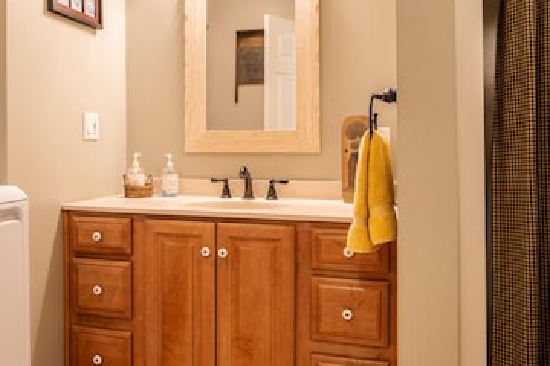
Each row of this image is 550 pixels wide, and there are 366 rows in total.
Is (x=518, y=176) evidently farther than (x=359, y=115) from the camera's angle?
No

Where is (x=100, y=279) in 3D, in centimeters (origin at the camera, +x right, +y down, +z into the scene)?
(-73, 41, 229)

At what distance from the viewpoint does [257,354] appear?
2.20m

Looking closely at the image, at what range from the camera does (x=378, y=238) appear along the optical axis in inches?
71.7

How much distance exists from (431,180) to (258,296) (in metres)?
0.90

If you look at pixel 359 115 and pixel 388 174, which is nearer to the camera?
pixel 388 174

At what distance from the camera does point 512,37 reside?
4.96 ft

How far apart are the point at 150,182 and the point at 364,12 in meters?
1.29

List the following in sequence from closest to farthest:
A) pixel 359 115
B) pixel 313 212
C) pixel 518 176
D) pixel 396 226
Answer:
pixel 518 176 < pixel 396 226 < pixel 313 212 < pixel 359 115

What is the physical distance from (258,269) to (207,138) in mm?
855

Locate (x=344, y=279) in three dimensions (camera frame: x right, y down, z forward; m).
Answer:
(0.24, 0.35, 2.11)

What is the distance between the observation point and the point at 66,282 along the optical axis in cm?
231

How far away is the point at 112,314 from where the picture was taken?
2.30 meters

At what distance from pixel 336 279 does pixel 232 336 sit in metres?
0.47

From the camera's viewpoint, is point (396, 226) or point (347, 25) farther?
point (347, 25)

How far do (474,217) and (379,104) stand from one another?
1143 millimetres

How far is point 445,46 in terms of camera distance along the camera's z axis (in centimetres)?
152

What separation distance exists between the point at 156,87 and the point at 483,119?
1.74m

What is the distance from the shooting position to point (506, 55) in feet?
5.05

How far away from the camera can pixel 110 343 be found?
2307 millimetres

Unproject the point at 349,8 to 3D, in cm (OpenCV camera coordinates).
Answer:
(34, -82, 261)

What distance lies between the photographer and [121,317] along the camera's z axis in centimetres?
229

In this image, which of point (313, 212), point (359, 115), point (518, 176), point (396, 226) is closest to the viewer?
point (518, 176)
